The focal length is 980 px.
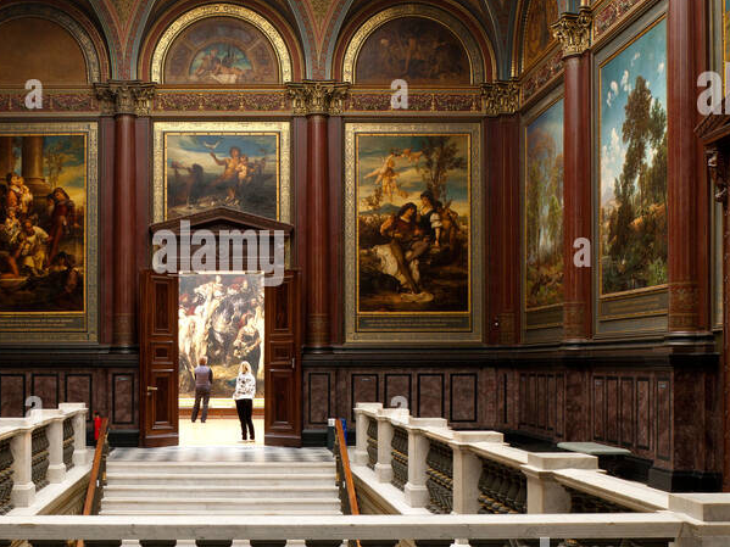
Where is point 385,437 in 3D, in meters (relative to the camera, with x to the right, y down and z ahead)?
(0.23, 2.00, 11.99)

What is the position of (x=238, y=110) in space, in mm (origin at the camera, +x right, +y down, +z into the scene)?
(-2356, -3006, 18056)

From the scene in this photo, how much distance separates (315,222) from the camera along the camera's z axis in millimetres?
17687

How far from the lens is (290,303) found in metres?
17.3

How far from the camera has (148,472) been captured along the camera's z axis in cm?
1319

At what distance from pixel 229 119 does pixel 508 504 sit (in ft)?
40.5

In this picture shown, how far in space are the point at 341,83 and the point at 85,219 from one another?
5274mm

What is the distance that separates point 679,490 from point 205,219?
361 inches

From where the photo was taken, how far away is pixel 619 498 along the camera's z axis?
4.62 metres

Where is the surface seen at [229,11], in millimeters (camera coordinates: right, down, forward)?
(-2531, -4852, 18210)

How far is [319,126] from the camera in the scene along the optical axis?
704 inches

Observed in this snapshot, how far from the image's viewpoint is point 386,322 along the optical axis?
18.0 meters

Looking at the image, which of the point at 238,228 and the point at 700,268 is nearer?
the point at 700,268

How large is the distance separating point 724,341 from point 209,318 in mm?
16477

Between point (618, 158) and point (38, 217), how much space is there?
9923mm

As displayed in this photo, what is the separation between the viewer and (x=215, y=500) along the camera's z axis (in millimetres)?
12107

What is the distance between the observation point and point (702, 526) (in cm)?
370

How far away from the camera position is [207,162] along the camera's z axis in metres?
17.9

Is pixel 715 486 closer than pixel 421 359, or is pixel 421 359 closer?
pixel 715 486

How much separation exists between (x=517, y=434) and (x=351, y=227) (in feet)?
15.2

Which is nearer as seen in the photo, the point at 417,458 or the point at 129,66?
the point at 417,458
